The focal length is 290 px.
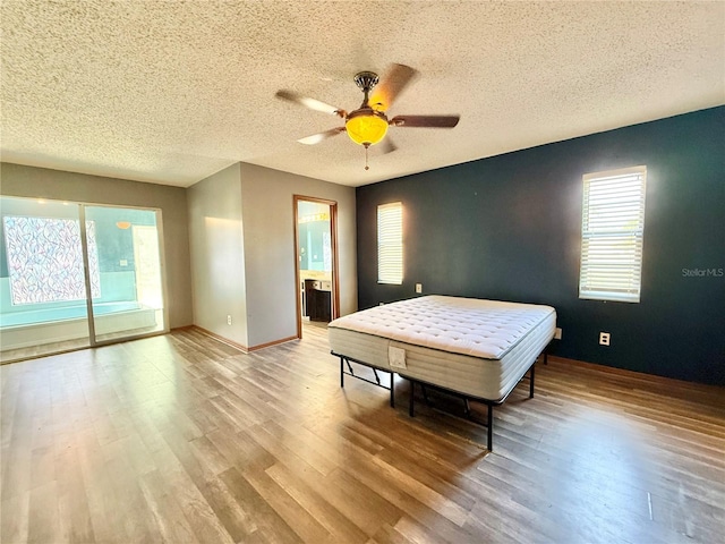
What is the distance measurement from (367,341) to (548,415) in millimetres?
1544

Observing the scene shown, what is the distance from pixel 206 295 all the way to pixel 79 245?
5.97 ft

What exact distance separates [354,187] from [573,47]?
12.8 ft

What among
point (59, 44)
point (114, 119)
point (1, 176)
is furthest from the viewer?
point (1, 176)

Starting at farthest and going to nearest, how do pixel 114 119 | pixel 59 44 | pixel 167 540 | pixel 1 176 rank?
1. pixel 1 176
2. pixel 114 119
3. pixel 59 44
4. pixel 167 540

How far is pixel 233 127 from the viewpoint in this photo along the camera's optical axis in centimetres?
270

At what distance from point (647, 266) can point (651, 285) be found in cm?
18

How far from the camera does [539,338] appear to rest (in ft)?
8.27

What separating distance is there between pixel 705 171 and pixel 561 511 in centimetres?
316

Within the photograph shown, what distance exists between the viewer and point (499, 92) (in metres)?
2.18

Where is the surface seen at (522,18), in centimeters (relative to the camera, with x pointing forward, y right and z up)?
(148, 82, 130)

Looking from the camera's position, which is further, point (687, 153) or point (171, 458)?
point (687, 153)

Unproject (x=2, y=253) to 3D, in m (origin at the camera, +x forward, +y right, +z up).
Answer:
(4.24, -5.30, 0.28)

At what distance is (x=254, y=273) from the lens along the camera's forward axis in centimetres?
391

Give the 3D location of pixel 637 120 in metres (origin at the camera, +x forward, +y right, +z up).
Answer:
(2.74, 2.62, 1.44)

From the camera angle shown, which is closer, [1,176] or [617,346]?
[617,346]

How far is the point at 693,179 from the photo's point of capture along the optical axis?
262 centimetres

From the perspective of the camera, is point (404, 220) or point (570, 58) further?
point (404, 220)

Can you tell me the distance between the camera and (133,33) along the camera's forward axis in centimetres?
152

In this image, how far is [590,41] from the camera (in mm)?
1652

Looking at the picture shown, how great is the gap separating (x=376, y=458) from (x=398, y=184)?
3951 mm

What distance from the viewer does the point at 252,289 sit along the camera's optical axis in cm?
388

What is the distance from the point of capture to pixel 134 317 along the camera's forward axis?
491 centimetres
